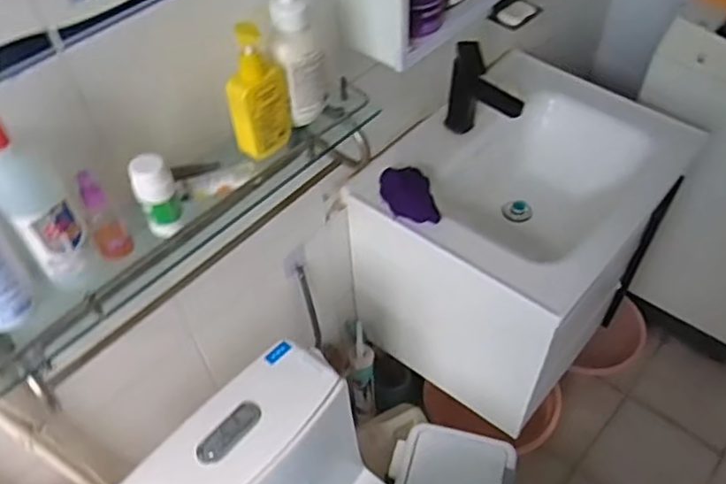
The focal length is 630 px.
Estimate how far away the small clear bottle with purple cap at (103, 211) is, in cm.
68.9
